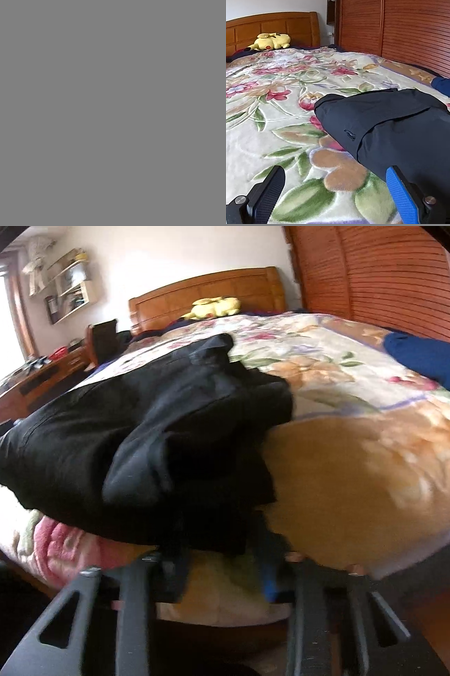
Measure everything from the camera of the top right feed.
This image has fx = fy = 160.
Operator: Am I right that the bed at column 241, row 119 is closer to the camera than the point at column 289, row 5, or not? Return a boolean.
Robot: True
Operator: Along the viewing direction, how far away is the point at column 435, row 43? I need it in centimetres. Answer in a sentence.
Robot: From the lens, the point at column 435, row 43 is about 73.9 cm away.
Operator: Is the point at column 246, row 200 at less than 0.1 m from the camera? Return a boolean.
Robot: True
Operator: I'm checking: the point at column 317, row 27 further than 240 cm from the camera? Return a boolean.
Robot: False
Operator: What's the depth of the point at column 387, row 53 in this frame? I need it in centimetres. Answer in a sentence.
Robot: The distance between the lens and the point at column 387, row 53 is 109.7 cm.
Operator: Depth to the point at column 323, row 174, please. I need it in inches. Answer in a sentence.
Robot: The point at column 323, row 174 lies at roughly 8.6 in from the camera.
